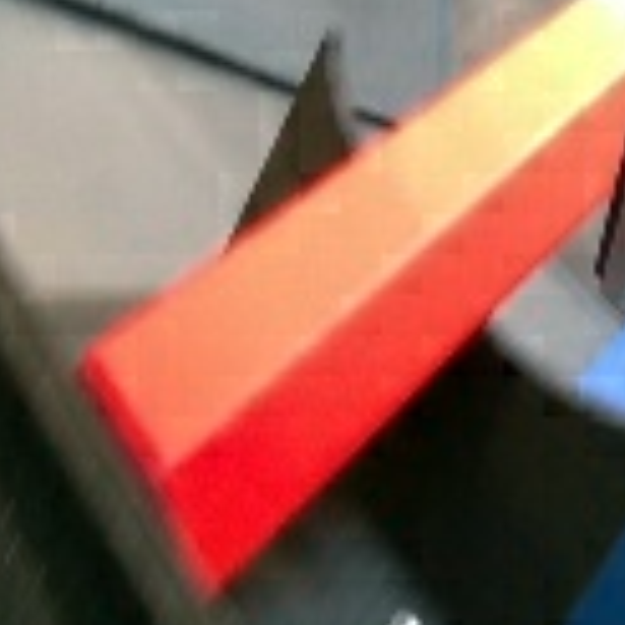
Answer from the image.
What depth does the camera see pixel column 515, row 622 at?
18.7 cm

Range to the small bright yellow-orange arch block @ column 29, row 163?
can't see any small bright yellow-orange arch block

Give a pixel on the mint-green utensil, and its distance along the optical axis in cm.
can't see any mint-green utensil

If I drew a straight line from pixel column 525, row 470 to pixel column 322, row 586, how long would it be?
5.0 cm

